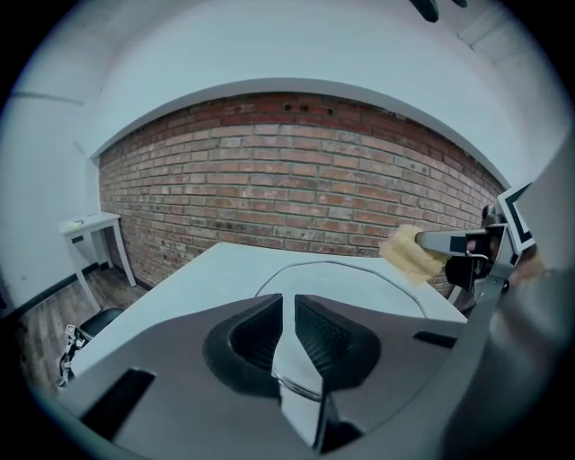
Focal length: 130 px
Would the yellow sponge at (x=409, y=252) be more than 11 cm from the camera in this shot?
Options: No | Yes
Yes
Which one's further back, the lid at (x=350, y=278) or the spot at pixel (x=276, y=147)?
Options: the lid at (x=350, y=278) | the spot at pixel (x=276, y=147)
the spot at pixel (x=276, y=147)
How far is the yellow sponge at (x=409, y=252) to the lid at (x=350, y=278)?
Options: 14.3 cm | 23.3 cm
23.3 cm
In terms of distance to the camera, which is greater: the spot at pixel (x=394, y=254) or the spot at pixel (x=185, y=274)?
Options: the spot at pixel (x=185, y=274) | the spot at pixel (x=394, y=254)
the spot at pixel (x=185, y=274)
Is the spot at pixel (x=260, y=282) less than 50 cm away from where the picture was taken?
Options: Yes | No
Yes
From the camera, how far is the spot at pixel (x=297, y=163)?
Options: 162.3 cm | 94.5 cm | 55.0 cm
55.0 cm
